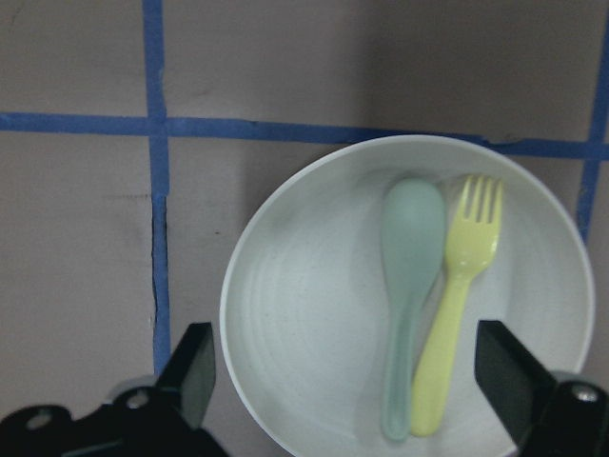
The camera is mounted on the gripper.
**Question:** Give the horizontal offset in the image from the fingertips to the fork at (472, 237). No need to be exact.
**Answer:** Something like 71 mm to the right.

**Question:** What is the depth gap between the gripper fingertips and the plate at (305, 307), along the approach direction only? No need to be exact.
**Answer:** The plate at (305, 307) is 96 mm ahead.

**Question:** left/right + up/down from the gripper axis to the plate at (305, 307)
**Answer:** It's 17 mm to the left and 28 mm down in the gripper's frame.

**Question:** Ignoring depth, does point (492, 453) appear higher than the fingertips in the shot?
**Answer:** Nope.

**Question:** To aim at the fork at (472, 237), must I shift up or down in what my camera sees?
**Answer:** Up, as the camera sees it.

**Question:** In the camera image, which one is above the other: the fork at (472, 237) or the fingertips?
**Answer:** The fork at (472, 237) appears above the fingertips in the camera image.

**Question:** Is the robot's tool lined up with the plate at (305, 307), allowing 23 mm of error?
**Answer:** nope

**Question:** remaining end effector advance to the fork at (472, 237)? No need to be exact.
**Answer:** That'd be 81 mm.

